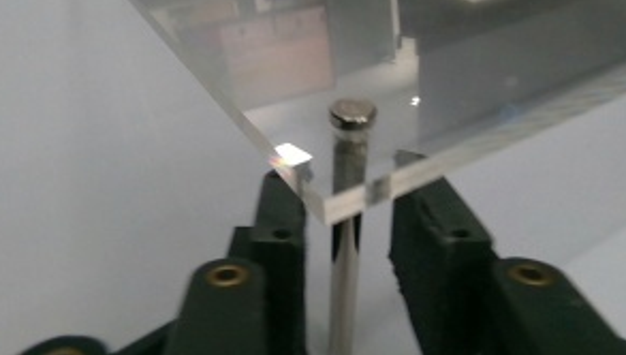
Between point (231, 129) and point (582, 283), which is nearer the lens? Point (582, 283)
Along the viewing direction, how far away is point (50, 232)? 13.0 cm
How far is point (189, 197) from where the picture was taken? 14.2 cm
